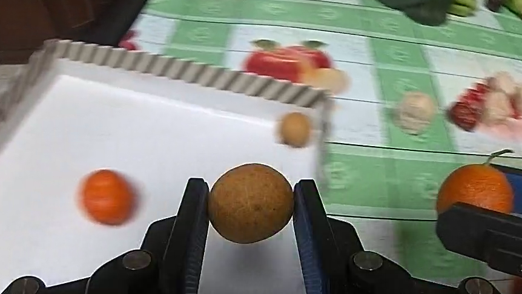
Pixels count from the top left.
If the camera focused exactly on the small tan fruit at (294, 128), would the round brown fruit at (249, 202) be blurred because it lies in front of the focus or behind the focus?

in front of the focus

Stitching this image onto the left end of a panorama, would the white tray at (157, 77) sit nearer the stitch line than the far edge?

no

Moving at the same steady speed straight from the camera, which could the gripper reach first, the small tan fruit at (294, 128) or the round brown fruit at (249, 202)?

the round brown fruit

